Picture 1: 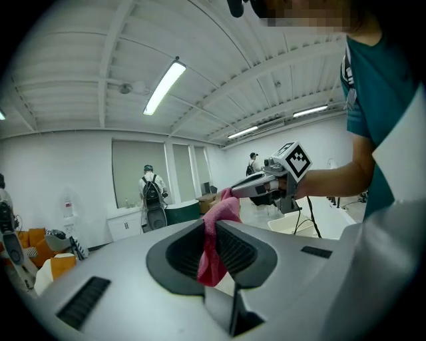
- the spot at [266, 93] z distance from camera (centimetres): 203
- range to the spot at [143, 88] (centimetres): 108
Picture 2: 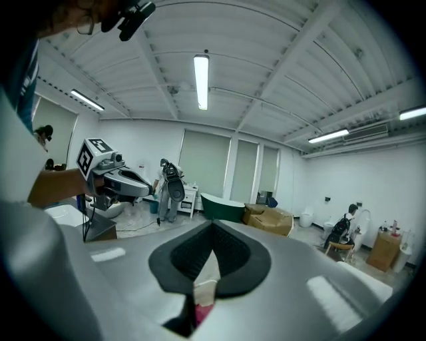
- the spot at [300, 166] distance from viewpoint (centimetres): 345
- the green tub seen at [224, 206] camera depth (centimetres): 250
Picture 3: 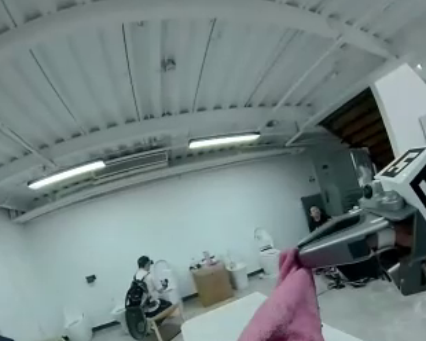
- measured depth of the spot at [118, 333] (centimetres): 292
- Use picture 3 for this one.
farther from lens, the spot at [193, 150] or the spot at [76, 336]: spot at [193, 150]
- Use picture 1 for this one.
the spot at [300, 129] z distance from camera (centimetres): 338
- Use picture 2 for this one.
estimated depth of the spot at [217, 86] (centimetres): 168
